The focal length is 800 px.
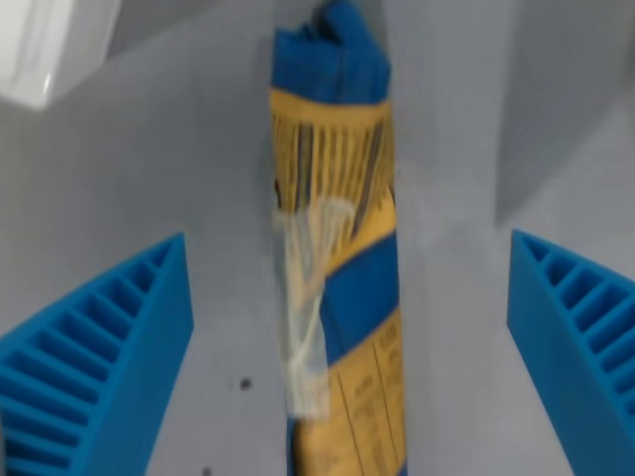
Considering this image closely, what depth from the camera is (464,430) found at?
24.8 cm

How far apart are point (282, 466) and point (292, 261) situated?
3.81 inches

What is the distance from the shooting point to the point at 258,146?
209mm

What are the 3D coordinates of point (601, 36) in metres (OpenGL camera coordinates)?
(0.070, 0.049, -0.197)

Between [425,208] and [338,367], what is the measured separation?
0.164 feet

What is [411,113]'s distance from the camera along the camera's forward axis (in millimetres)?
206

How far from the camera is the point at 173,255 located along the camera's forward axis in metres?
0.146

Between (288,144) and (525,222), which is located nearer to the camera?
(288,144)

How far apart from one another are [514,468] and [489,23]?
140 millimetres

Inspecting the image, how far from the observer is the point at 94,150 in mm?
211

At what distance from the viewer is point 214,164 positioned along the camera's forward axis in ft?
0.694

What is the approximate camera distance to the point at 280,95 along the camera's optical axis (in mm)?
179

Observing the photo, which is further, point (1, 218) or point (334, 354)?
point (1, 218)

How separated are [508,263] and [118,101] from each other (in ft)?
0.370

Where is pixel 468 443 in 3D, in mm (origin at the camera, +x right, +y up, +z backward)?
(47, -64, -250)

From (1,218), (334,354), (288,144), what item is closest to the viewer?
(288,144)

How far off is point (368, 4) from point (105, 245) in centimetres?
9.5

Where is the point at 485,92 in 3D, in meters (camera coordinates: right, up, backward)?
(0.043, 0.037, -0.203)

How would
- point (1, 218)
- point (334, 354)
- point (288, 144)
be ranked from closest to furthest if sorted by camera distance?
point (288, 144) → point (334, 354) → point (1, 218)

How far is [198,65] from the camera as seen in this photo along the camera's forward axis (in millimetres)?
201

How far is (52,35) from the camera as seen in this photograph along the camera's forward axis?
154 mm

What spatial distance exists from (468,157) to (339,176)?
50 millimetres

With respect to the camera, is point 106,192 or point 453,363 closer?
point 106,192
